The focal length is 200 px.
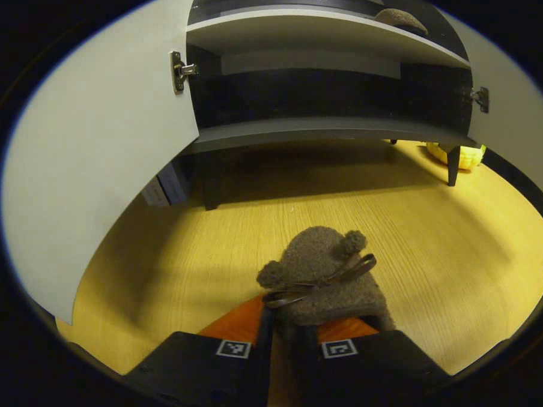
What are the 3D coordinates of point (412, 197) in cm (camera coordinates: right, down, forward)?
(23.5, -1.2, 25.8)

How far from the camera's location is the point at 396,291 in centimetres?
14.6

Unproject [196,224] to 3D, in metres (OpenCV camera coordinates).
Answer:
(-0.113, 0.036, 0.271)

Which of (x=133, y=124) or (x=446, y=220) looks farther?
(x=446, y=220)

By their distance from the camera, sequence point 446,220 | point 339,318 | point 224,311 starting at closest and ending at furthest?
point 339,318
point 224,311
point 446,220

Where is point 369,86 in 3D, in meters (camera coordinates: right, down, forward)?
(0.233, -0.330, 0.345)

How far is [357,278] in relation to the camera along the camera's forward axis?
0.114 meters

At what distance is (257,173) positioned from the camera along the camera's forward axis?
0.366m

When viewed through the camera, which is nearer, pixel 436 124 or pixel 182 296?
pixel 182 296

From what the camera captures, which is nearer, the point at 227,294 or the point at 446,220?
the point at 227,294

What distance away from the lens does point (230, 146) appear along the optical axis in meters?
0.217

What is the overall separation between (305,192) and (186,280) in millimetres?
223

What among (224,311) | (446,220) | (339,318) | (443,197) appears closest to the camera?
(339,318)

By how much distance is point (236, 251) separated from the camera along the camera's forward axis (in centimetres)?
22.4

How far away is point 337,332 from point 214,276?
15.6 centimetres

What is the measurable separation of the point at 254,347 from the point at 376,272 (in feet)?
0.520

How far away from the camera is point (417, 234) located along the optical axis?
0.198 metres

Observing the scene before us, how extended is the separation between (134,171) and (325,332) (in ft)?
0.552

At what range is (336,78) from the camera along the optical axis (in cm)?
34.1

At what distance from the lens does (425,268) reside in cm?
15.7

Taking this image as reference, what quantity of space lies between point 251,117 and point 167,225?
0.241 metres

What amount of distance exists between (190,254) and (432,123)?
1.633 feet

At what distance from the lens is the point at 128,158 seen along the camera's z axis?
0.104 m
